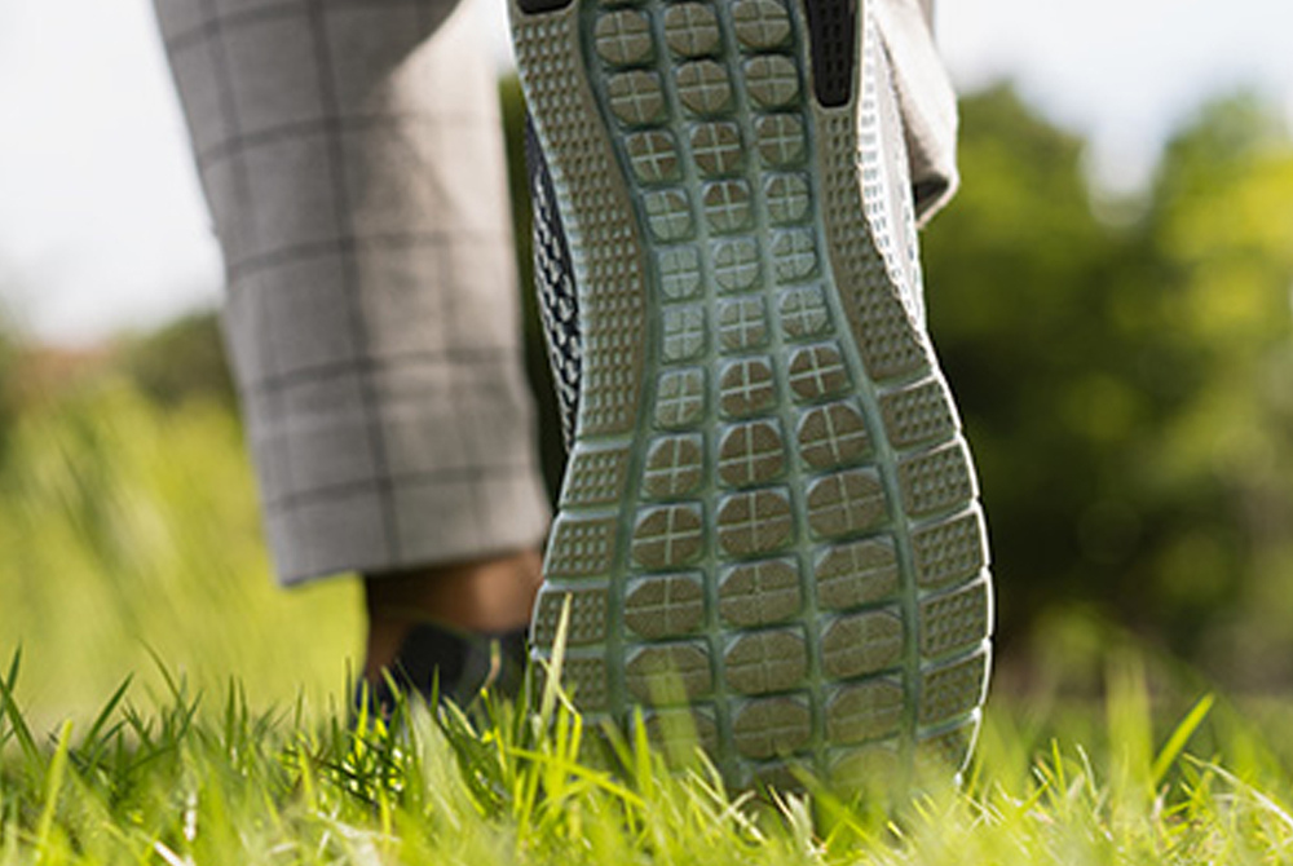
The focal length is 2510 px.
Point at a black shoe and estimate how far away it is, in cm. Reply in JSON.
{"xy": [449, 668], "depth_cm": 102.8}
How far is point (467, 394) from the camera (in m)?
1.101
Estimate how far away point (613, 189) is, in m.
0.832
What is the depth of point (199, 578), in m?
0.933
